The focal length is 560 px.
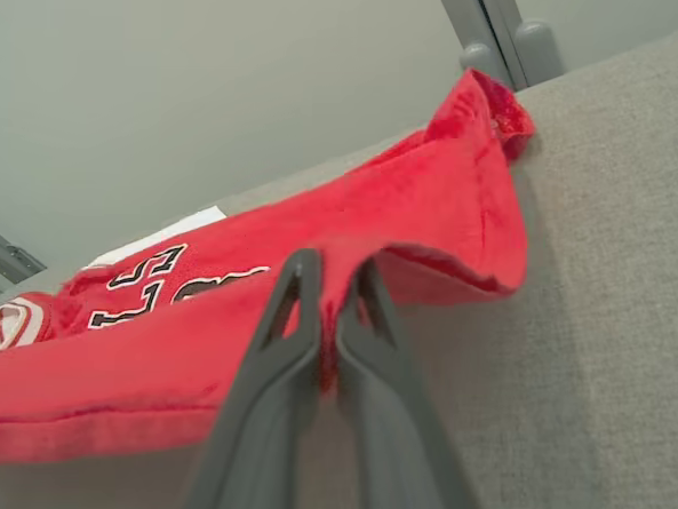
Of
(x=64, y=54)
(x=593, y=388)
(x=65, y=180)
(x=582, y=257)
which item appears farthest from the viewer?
(x=65, y=180)

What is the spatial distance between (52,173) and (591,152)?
898 millimetres

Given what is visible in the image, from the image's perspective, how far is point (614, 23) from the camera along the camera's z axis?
629 mm

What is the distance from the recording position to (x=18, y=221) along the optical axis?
3.404 feet

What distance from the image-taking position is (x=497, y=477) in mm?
207

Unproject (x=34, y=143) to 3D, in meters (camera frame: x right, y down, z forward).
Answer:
(-0.500, -0.182, 0.887)

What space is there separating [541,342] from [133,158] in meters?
0.793

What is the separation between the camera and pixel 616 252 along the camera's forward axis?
0.241m

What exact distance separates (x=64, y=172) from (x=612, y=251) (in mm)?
909

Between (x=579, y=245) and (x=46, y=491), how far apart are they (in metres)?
0.319

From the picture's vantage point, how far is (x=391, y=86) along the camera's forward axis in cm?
73.1

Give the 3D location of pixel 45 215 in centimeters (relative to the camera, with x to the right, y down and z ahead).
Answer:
(-54.8, -7.2, 101.7)

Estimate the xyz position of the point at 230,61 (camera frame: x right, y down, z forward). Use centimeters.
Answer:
(-14.5, -25.9, 73.3)

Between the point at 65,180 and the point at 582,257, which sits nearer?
the point at 582,257

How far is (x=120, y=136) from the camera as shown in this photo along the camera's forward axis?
2.799 ft

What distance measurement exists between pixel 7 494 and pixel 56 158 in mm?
693

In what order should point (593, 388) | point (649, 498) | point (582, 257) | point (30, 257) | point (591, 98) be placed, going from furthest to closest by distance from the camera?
1. point (30, 257)
2. point (591, 98)
3. point (582, 257)
4. point (593, 388)
5. point (649, 498)

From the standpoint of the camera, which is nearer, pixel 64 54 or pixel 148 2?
pixel 148 2

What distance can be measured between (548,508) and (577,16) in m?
0.594

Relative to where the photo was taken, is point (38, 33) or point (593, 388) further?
point (38, 33)

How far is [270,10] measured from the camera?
67.2 cm

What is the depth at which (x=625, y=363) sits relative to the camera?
21.0 cm

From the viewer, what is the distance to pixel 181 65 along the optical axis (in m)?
0.745
